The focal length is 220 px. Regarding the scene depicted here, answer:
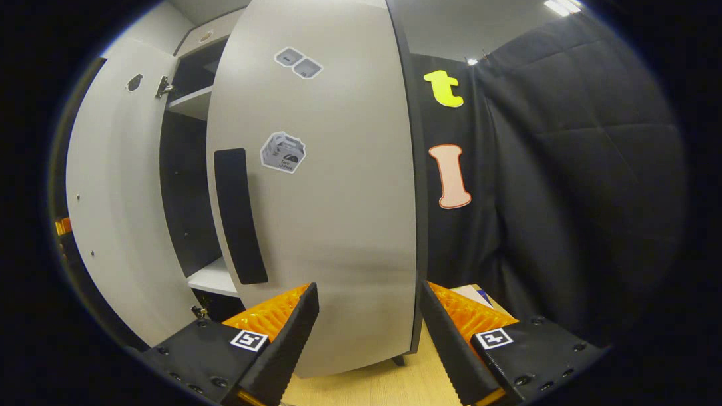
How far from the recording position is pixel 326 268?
283 mm

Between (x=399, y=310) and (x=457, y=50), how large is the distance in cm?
158.2

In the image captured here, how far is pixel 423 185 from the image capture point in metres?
0.288

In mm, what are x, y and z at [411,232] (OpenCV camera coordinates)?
(72, 49, 294)

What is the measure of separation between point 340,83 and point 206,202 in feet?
1.796

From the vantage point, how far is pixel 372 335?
0.326 metres

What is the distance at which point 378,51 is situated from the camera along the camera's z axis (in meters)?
0.239

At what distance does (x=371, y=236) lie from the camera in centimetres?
28.6

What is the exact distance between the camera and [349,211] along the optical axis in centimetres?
27.4

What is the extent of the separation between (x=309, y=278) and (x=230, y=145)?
23.3 centimetres

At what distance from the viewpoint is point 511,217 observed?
77.6 centimetres

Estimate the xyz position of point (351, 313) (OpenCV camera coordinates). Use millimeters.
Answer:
(-17, 207, 306)

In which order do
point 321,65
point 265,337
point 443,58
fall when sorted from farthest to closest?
1. point 443,58
2. point 321,65
3. point 265,337

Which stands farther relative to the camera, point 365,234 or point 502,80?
point 502,80

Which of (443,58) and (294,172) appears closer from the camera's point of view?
(294,172)

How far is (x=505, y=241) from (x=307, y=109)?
3.280ft

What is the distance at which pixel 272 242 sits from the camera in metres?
0.262

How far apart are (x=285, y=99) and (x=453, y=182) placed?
813 mm

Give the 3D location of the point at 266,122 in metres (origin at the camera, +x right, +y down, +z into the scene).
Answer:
(-0.121, -0.113, 0.230)

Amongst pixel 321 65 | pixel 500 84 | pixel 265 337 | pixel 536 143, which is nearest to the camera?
pixel 265 337

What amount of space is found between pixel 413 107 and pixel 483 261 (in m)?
0.965

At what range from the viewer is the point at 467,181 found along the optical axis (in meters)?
0.879

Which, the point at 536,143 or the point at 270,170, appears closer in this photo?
the point at 270,170
